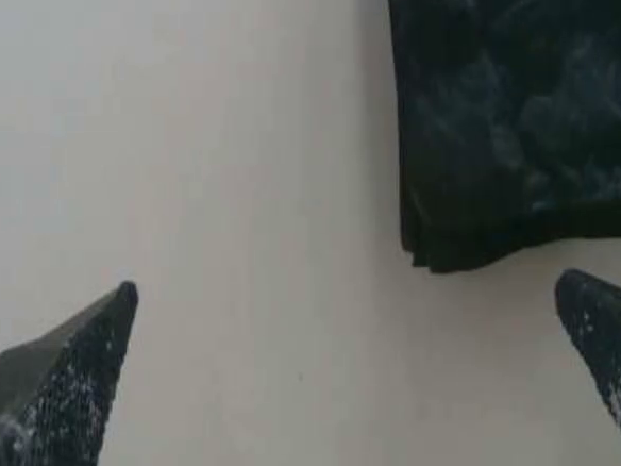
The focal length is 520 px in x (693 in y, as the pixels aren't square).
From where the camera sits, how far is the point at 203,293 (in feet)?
1.118

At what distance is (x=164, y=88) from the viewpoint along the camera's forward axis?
333mm

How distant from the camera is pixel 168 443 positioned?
0.353 m

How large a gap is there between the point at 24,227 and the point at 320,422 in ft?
0.726

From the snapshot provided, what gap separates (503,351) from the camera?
1.238 feet

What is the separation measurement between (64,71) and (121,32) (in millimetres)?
43

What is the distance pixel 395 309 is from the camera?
35.6 centimetres

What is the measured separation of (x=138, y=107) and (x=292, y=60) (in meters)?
0.102

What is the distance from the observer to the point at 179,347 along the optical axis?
1.126 ft

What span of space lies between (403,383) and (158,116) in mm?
214

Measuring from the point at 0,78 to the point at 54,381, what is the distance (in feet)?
0.995

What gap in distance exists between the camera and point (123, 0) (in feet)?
1.079

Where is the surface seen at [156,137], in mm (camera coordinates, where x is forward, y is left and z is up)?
(335, 100, 46)

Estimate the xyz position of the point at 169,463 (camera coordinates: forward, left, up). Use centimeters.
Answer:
(35.4, 9.8, -12.0)

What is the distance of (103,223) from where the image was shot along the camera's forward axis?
337mm

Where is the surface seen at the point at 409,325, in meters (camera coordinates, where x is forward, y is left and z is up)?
(0.359, -0.069, -0.048)

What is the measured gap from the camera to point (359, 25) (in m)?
0.329
